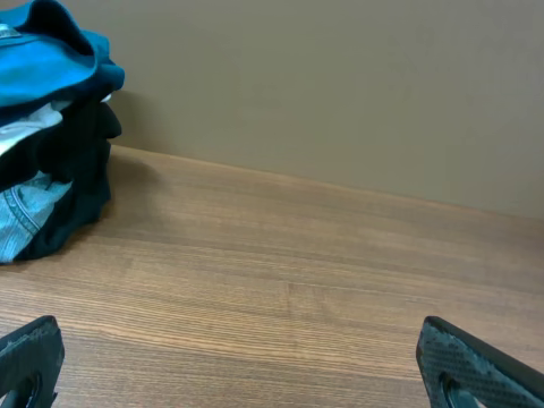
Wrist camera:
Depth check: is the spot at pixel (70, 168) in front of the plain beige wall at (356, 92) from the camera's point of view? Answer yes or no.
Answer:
Yes
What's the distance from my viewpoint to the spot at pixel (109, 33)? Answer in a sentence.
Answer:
Looking through the camera, the spot at pixel (109, 33) is about 0.508 meters away.
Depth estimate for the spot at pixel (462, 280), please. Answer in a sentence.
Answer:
Judging by eye, the spot at pixel (462, 280) is 0.483 meters from the camera.
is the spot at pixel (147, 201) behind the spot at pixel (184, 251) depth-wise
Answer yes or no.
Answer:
Yes
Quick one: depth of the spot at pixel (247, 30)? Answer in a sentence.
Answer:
The camera's distance to the spot at pixel (247, 30) comes out to 0.518 meters.
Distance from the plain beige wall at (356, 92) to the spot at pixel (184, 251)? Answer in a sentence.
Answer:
The segment joining the spot at pixel (184, 251) and the plain beige wall at (356, 92) has a length of 0.364 meters.
